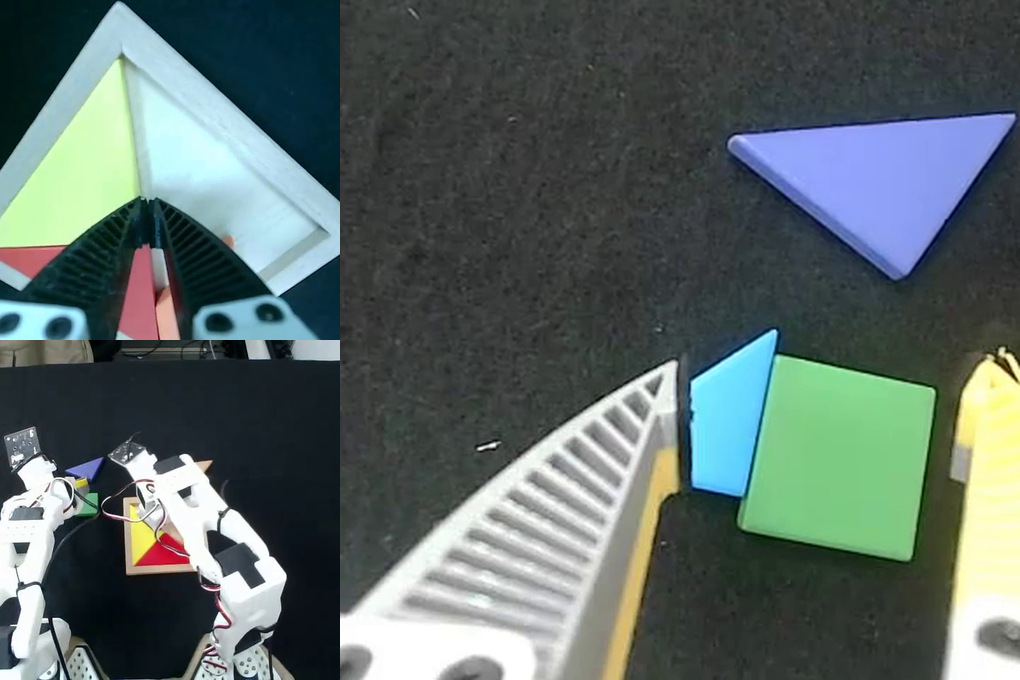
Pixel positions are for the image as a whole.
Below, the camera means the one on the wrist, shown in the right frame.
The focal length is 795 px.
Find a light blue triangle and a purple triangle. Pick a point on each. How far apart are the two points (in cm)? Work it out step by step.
Light blue triangle: pixel (733, 420), depth: about 15.5 cm
Purple triangle: pixel (885, 179), depth: about 17.0 cm
Gap in the image plane: about 5.8 cm
Depth gap = 17.0 - 15.5 = 1.5 cm
Distance = sqrt(gap in the image plane^2 + depth gap^2) = sqrt(5.8^2 + 1.5^2) = 6.0 cm
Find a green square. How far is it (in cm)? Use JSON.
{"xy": [840, 456], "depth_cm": 15.7}
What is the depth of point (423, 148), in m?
0.164
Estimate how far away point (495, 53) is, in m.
0.170
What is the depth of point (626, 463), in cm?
10.7
